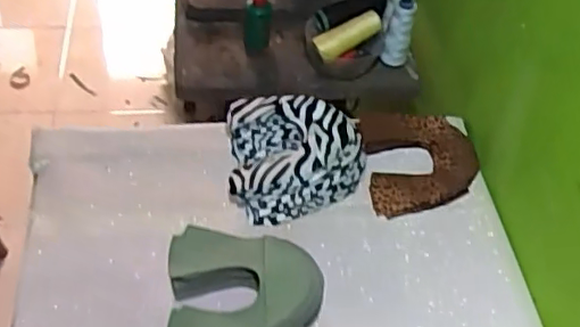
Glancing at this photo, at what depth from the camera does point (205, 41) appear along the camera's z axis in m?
1.055

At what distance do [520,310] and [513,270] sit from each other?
2.17 inches

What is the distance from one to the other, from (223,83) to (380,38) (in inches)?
9.96

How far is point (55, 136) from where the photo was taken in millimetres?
882

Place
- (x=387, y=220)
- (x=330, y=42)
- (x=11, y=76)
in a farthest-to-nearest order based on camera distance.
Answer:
(x=11, y=76) > (x=330, y=42) > (x=387, y=220)

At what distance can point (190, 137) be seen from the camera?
907 mm

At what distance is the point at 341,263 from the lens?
83.2 centimetres

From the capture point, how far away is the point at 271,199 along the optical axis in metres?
0.831

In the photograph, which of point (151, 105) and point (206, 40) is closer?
point (206, 40)

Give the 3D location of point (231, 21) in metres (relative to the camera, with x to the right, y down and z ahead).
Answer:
(-0.093, -0.225, 1.053)

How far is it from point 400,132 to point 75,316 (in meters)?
0.492

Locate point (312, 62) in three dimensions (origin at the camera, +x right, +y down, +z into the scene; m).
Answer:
(0.034, -0.156, 1.030)

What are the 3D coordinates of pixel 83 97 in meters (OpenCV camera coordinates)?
(-0.604, -0.193, 1.955)

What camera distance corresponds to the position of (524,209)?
87.5cm

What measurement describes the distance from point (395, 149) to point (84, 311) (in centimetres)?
45.9

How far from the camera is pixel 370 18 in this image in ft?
3.321

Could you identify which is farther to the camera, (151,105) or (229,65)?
(151,105)

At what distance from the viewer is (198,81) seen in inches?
38.97

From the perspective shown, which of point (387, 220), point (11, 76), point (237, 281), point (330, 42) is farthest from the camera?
point (11, 76)

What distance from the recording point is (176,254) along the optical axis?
2.501 feet

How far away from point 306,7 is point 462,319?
56.5 centimetres

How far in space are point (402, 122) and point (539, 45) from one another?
21.2cm

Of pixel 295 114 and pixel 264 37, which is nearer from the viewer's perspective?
pixel 295 114
